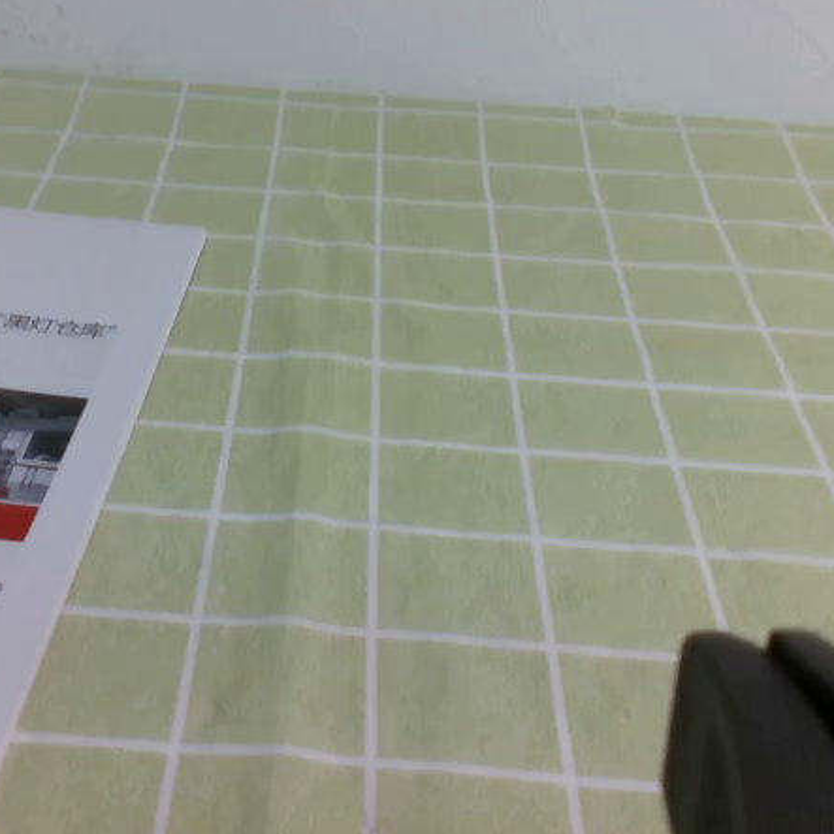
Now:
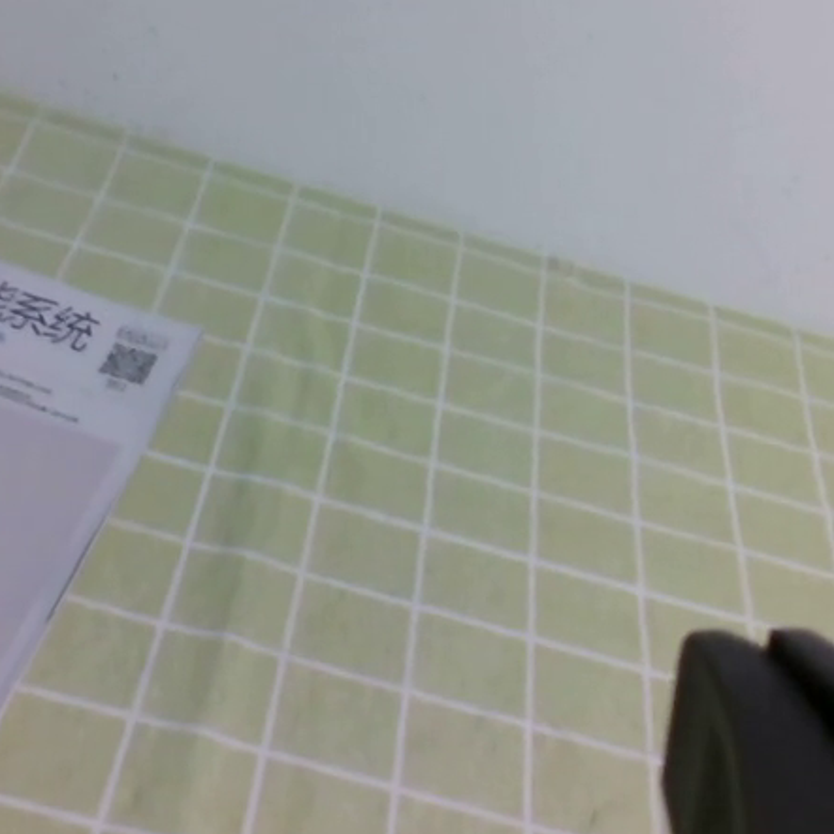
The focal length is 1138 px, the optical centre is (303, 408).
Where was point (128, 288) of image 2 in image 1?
[113, 206]
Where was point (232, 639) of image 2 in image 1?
[305, 517]
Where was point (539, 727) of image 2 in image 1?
[714, 553]
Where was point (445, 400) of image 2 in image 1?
[501, 251]
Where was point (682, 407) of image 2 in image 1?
[778, 216]
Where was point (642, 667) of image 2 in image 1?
[821, 471]
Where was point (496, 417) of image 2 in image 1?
[565, 258]
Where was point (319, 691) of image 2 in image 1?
[426, 556]
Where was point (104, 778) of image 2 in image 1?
[173, 691]
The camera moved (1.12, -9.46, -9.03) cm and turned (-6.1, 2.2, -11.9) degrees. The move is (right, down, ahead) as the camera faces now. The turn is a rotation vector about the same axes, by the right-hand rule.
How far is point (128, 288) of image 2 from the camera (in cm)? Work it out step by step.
Same point in image 1: (113, 206)
Lens distortion: small
Corrected for the turn = (113, 206) rotated by (6.1, -2.2, 11.9) degrees = (123, 36)
Shift in y = 36 - 288 = -252 px
Pixels from centre = 36 - 408 = -372 px
Depth = (focal length × move down - pixels from centre × move ahead) / shift = (1138 × (-9.46) - (-372) × (-9.03)) / (-252) = (-10765.48 - 3359.16) / (-252) = -14124.64 / (-252) = 56.1 cm
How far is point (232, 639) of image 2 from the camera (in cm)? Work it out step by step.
Same point in image 1: (305, 517)
Lens distortion: small
Corrected for the turn = (305, 517) rotated by (6.1, -2.2, 11.9) degrees = (252, 390)
Shift in y = 390 - 639 = -249 px
Pixels from centre = 390 - 408 = -18 px
Depth = (focal length × move down - pixels from centre × move ahead) / shift = (1138 × (-9.46) - (-18) × (-9.03)) / (-249) = (-10765.48 - 162.54) / (-249) = -10928.02 / (-249) = 43.9 cm
